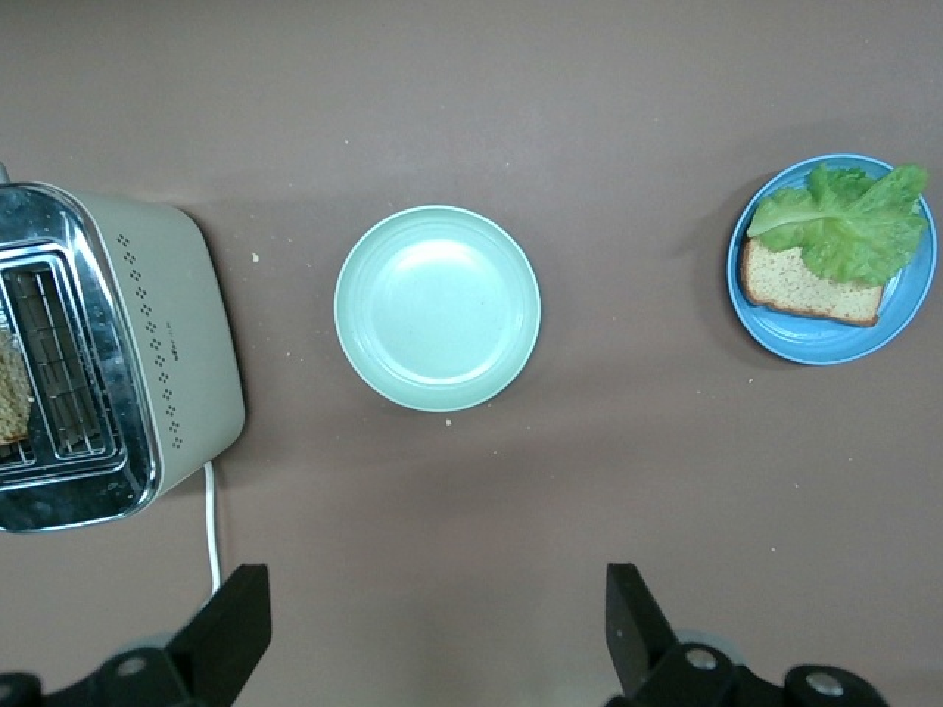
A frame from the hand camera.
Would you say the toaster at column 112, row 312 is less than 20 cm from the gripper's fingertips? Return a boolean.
False
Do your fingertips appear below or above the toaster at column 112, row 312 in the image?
Below
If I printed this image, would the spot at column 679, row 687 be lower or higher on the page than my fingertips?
Lower
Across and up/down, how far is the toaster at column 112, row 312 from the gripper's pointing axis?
24.3 cm left, 7.4 cm up
